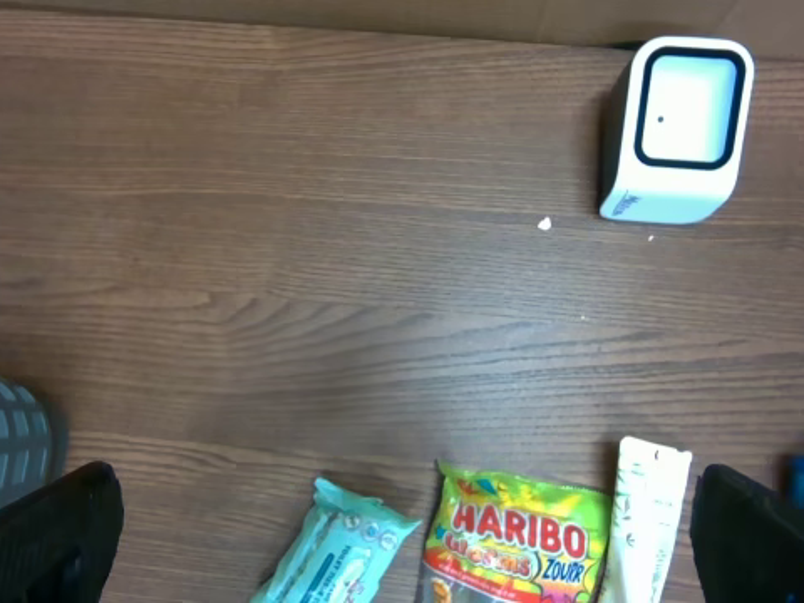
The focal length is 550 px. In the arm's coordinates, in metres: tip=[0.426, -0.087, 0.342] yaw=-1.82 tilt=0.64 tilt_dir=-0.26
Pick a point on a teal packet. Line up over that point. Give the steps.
Teal packet: pixel (354, 533)
Going straight down, the gripper lands at: (392, 425)
Offset right in the picture ≈ -0.027 m
Offset up in the picture ≈ -0.076 m
Picture right, in the arm's axes = (cos(yaw), sin(yaw)) = (cos(-1.82), sin(-1.82)) = (-0.247, -0.969)
Picture up, in the arm's axes = (-sin(yaw), cos(yaw)) = (0.969, -0.247)
Move = offset right × picture right + offset up × picture up = -0.027 × (-0.247, -0.969) + (-0.076) × (0.969, -0.247) = (-0.067, 0.045) m
Goal = tip + move = (0.426, -0.087) + (-0.067, 0.045) = (0.359, -0.042) m
Distance to move = √((-0.067)² + 0.045²) = 0.081 m
Already lined up (within 0.02 m)? 0.081 ≥ 0.02, so no
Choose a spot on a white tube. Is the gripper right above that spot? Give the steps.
White tube: pixel (652, 468)
Going straight down, the gripper lands at: (392, 425)
Offset right in the picture ≈ 0.191 m
Offset up in the picture ≈ -0.029 m
Picture right, in the arm's axes = (cos(yaw), sin(yaw)) = (cos(-1.82), sin(-1.82)) = (-0.247, -0.969)
Picture up, in the arm's axes = (-sin(yaw), cos(yaw)) = (0.969, -0.247)
Move = offset right × picture right + offset up × picture up = 0.191 × (-0.247, -0.969) + (-0.029) × (0.969, -0.247) = (-0.075, -0.178) m
Goal = tip + move = (0.426, -0.087) + (-0.075, -0.178) = (0.351, -0.265) m
Distance to move = √((-0.075)² + (-0.178)²) = 0.193 m
Lined up (within 0.02 m)? 0.193 ≥ 0.02, so no
